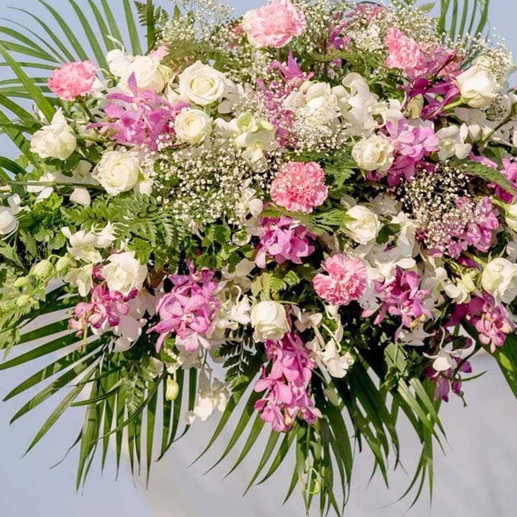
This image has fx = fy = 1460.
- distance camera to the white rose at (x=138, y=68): 166 centimetres
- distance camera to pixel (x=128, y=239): 160 centimetres
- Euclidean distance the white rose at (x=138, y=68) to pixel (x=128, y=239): 20 centimetres
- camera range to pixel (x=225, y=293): 166 centimetres
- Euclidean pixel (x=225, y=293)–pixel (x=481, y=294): 30 centimetres
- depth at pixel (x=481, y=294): 170 centimetres
